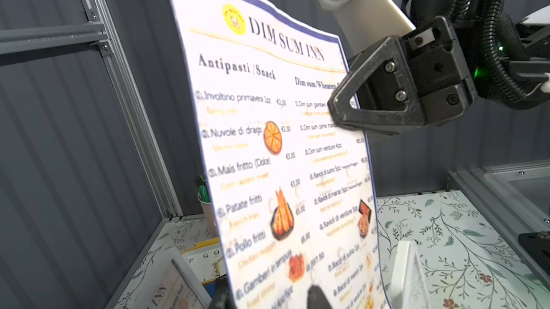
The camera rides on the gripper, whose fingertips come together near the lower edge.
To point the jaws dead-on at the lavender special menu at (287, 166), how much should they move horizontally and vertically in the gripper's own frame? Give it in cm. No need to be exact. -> The sideways and vertical offset from the gripper's axis to the lavender special menu at (287, 166) is 1 cm right and 2 cm up.
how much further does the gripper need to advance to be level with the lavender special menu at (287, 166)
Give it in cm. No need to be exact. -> The lavender special menu at (287, 166) is 5 cm ahead.
